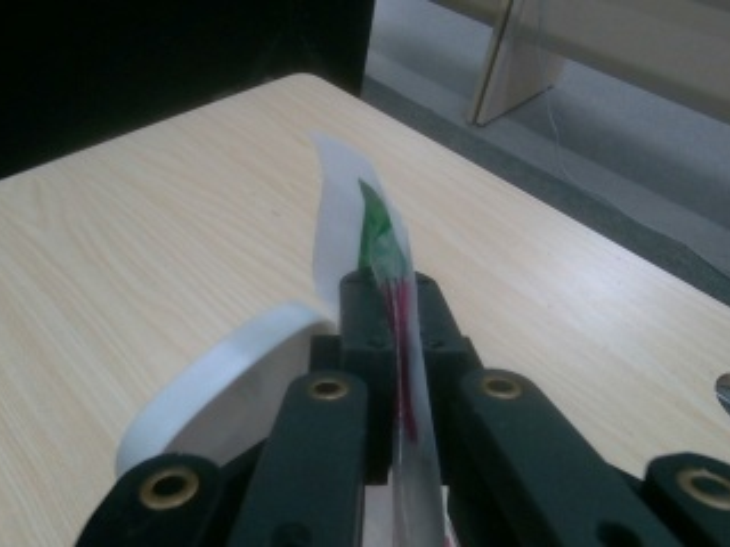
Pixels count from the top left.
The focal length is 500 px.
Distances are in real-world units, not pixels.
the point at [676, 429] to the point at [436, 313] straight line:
31.8 cm.
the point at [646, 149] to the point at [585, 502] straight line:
210.9 cm.
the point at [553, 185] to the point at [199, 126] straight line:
137.4 cm.
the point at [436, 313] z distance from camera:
9.3 cm.
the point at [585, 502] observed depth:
5.1 cm.
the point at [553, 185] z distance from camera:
162.8 cm.
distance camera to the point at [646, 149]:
184.8 cm.
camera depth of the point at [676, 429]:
33.2 cm.
